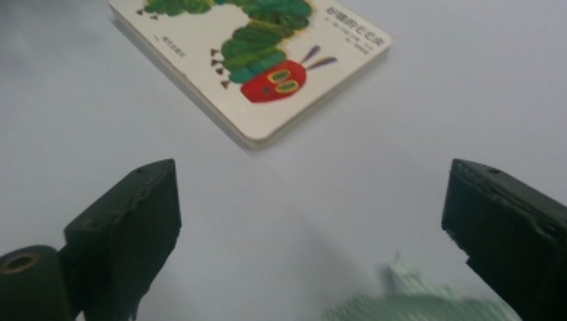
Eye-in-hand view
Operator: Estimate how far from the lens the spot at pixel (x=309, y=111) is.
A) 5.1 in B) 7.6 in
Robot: B
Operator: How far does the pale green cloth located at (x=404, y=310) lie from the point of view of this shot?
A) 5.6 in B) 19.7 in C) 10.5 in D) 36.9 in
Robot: A
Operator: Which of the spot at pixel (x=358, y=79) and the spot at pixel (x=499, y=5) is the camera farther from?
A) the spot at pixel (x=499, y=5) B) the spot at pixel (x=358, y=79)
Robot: A
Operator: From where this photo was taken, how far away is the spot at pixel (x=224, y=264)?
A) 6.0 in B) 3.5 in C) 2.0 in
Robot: A
